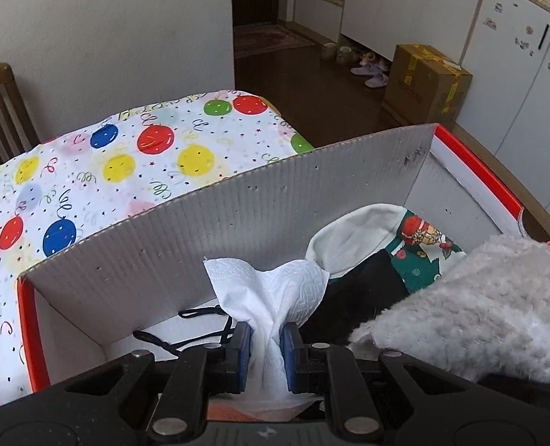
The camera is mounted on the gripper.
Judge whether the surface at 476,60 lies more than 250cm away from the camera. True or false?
false

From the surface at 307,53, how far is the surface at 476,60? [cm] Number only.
129.3

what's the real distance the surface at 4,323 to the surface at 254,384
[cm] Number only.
24.6

